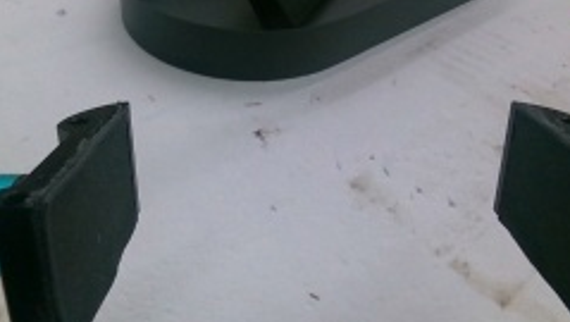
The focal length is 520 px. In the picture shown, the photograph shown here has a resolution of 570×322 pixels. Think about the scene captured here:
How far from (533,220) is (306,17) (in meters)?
0.25

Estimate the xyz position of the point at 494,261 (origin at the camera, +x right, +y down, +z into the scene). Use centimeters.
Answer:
(8.0, 3.8, 20.1)

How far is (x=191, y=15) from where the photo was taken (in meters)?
0.31

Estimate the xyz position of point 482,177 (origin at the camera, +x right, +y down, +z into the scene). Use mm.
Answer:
(88, 7, 232)

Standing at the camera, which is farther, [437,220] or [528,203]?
[437,220]

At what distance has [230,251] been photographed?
19.3 centimetres

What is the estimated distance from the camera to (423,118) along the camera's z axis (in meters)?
0.26

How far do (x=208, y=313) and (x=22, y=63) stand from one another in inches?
6.87

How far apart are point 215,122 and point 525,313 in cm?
14.8

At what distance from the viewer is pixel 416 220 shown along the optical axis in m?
0.21

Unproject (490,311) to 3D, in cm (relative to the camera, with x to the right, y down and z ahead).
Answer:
(7.1, 5.2, 18.5)

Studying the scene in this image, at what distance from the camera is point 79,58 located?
0.27 m

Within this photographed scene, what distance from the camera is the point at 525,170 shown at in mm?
96

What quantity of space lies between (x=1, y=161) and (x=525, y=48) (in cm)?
29.4

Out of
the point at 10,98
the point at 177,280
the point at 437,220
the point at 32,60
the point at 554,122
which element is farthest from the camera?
the point at 32,60

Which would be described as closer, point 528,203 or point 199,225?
point 528,203

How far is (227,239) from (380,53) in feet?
0.52

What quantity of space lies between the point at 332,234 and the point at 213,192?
0.05m

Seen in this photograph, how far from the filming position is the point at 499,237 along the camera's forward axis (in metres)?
0.21

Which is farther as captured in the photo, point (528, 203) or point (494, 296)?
point (494, 296)

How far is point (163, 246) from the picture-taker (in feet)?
0.63

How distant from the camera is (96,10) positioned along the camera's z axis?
307 mm

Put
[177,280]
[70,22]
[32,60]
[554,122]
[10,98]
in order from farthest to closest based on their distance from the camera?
[70,22] → [32,60] → [10,98] → [177,280] → [554,122]
